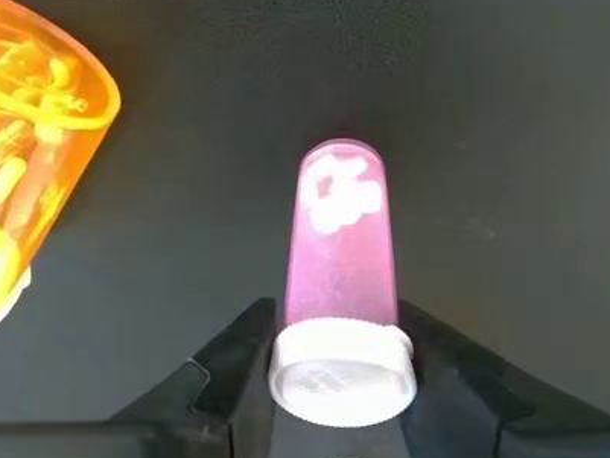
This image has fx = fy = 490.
claw tip to the pink white-capped bottle at 341,373 distance: 3.0 cm
